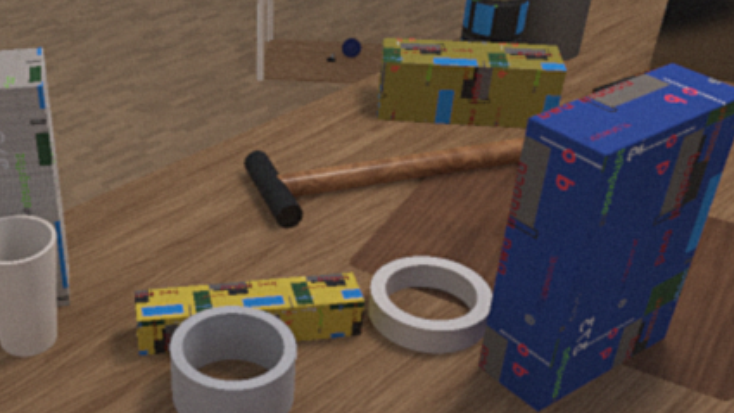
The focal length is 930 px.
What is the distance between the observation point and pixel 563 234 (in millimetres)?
650

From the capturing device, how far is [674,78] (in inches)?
27.85

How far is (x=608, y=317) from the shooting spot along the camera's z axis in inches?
28.43

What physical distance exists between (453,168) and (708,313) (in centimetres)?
28.2

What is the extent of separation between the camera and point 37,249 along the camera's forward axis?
2.358 feet

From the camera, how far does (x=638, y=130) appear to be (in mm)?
636

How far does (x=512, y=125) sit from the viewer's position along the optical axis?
1.11m

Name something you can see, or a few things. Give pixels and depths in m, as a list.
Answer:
- box [278,298]: 0.751 m

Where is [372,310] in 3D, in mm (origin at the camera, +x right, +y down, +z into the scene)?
(3, 87, 790)

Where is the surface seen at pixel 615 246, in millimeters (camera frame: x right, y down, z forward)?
(166, 28, 674)

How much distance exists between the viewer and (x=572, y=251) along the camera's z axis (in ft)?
2.13

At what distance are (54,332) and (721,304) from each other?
1.854 feet

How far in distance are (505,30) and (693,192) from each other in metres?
0.53

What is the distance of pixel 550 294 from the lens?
0.68 meters
